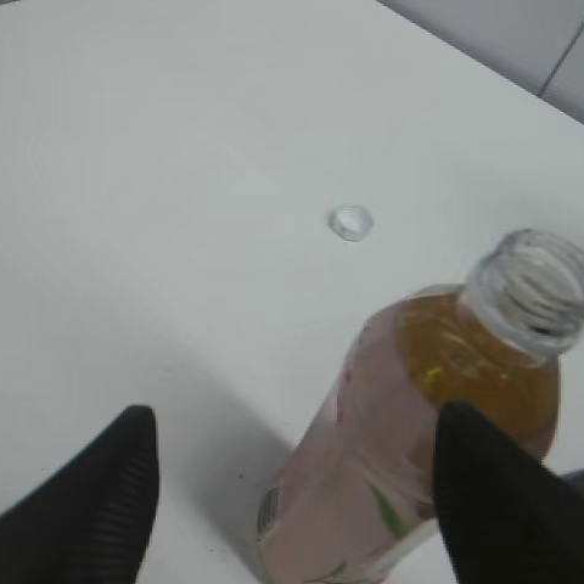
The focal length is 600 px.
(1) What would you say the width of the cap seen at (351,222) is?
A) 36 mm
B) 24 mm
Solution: A
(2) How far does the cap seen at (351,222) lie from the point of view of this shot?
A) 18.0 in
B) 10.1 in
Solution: A
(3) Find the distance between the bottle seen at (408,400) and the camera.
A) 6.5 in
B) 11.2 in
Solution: A
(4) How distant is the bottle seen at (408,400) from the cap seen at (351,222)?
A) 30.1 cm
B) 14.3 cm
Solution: A
